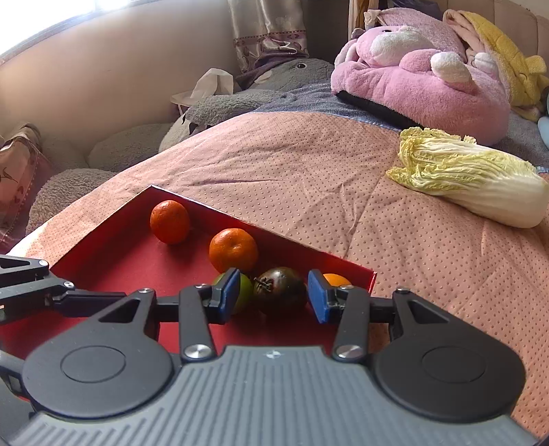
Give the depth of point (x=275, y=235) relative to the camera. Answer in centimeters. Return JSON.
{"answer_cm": 20}

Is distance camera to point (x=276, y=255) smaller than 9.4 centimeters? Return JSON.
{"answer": false}

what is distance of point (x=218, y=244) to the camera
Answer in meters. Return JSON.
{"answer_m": 0.19}

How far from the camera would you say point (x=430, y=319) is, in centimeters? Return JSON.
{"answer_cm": 7}

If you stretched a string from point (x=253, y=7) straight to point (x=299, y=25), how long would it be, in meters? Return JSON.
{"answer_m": 0.28}

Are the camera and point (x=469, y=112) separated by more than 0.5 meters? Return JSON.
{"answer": false}

